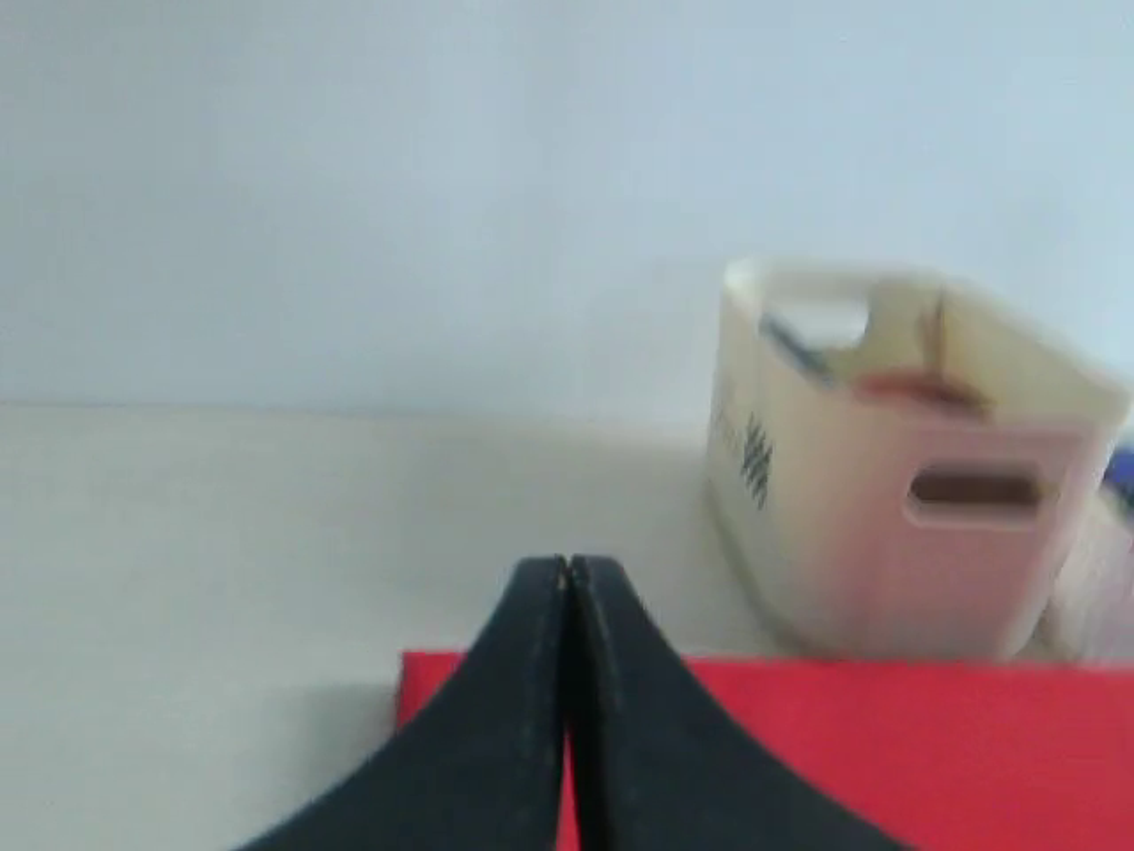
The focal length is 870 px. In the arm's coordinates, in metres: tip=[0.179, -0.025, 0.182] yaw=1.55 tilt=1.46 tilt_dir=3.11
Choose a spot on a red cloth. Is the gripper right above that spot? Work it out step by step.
Red cloth: at (963, 757)
Spot straight below the gripper: below the picture
Error right in the picture ≈ 0.195 m
Error up in the picture ≈ 0.192 m
Picture right, in the arm's axes = (cos(yaw), sin(yaw)) = (cos(1.55), sin(1.55)) = (0.021, 1.000)
Picture up, in the arm's axes = (-sin(yaw), cos(yaw)) = (-1.000, 0.021)
Move = error right × picture right + error up × picture up = 0.195 × (0.021, 1.000) + 0.192 × (-1.000, 0.021) = (-0.188, 0.199) m
Goal = tip + move = (0.179, -0.025) + (-0.188, 0.199) = (-0.009, 0.174) m
Length of the move = √((-0.188)² + 0.199²) = 0.274 m
Lined up (within 0.02 m)? 0.274 ≥ 0.02, so no
